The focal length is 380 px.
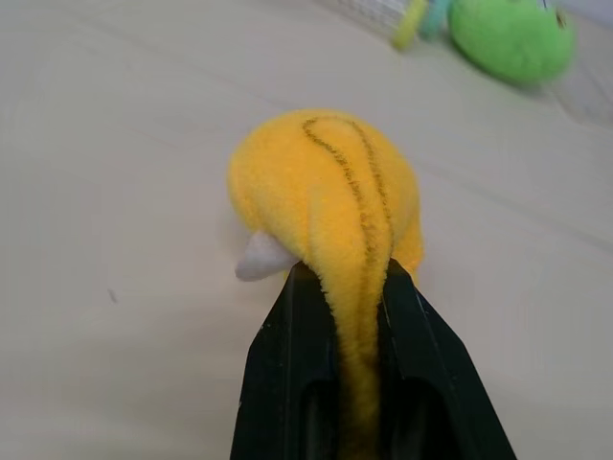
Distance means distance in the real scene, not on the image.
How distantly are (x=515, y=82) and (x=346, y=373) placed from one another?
0.340 meters

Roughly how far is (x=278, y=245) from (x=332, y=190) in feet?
0.059

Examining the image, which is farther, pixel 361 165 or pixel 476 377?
pixel 361 165

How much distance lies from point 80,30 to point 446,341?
0.765ft

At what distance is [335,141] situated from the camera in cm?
8.9

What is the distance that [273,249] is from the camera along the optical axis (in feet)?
0.284

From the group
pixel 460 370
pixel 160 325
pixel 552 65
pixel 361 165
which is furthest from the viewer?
pixel 552 65

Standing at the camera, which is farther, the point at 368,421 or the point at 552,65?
the point at 552,65

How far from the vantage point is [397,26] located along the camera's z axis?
286 mm

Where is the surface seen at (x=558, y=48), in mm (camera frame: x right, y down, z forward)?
(197, -139, 286)

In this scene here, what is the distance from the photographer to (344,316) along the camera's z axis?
0.221ft

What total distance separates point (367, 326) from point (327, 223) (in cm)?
2.0

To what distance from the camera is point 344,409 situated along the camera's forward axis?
0.211ft

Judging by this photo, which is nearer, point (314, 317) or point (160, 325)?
point (314, 317)

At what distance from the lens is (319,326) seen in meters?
0.063

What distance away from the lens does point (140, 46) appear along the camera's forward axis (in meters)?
0.205

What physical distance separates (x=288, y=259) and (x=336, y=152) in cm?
2.7

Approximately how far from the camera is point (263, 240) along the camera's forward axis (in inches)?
3.51

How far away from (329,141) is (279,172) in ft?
0.046

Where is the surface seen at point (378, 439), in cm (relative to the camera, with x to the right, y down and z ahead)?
(1.3, 3.6, 6.5)

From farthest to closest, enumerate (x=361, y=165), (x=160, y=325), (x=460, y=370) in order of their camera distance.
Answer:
(x=160, y=325), (x=361, y=165), (x=460, y=370)

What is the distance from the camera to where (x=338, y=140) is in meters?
0.090

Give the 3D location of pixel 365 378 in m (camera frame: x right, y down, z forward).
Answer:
(0.011, 0.026, 0.066)
